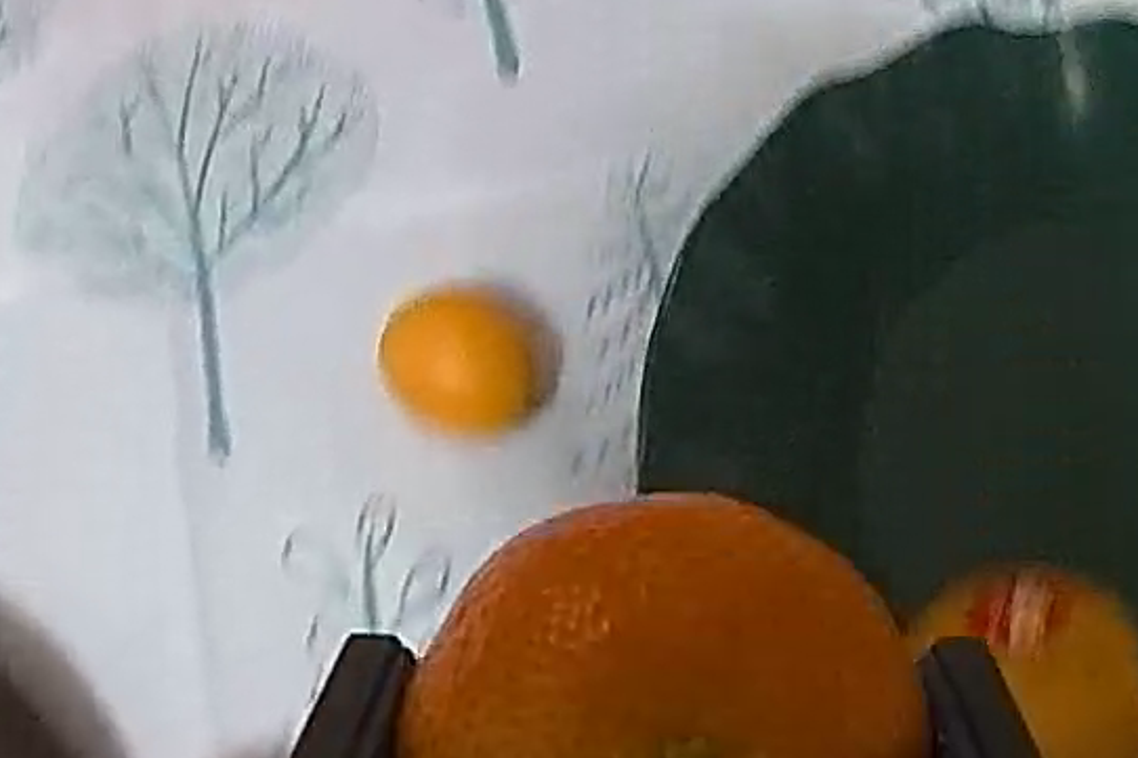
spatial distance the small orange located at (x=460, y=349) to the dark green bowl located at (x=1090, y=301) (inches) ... 6.1
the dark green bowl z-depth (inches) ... 12.1
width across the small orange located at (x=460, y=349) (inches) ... 1.4
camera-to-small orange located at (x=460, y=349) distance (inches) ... 10.8
